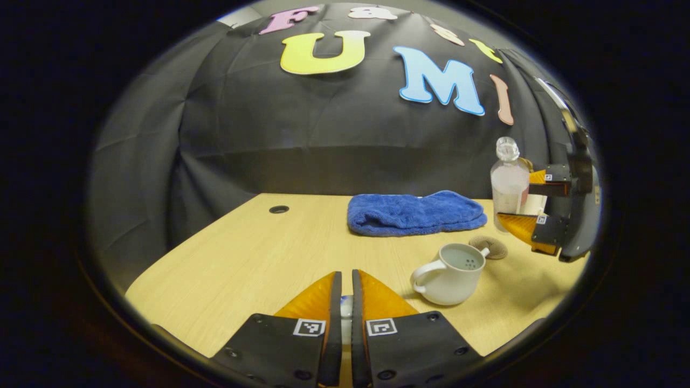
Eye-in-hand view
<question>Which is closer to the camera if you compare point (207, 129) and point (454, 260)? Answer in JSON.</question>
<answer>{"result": "point (454, 260)"}</answer>
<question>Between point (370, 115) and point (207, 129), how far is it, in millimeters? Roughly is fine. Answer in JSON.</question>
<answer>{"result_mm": 613}</answer>
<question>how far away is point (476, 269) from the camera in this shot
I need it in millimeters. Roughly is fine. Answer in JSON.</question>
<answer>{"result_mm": 143}</answer>
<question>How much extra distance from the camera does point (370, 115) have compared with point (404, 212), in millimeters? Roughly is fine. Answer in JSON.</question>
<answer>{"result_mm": 122}</answer>
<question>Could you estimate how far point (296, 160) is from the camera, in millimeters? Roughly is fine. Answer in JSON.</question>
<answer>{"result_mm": 549}</answer>
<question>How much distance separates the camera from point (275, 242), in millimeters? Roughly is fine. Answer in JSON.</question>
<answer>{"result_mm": 302}</answer>
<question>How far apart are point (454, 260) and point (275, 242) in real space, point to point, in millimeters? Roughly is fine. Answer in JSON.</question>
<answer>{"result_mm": 303}</answer>
